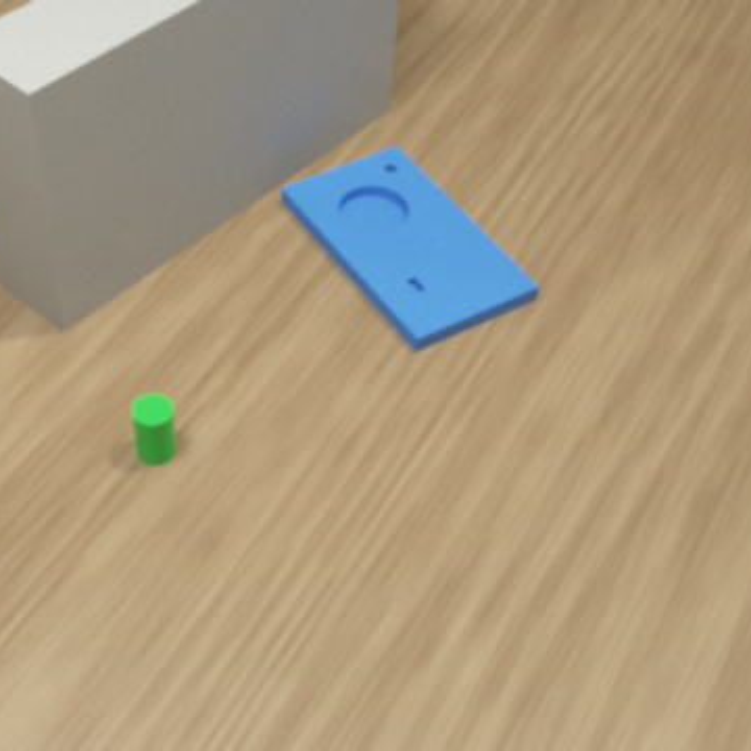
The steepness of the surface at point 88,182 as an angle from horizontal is 90°.
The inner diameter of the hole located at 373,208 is 0.03 m.
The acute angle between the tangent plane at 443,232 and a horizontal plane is 0°.
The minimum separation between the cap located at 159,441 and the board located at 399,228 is 0.11 m.
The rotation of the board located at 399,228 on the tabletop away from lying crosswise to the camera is 57°.
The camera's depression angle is 47°.
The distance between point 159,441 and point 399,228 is 0.16 m.
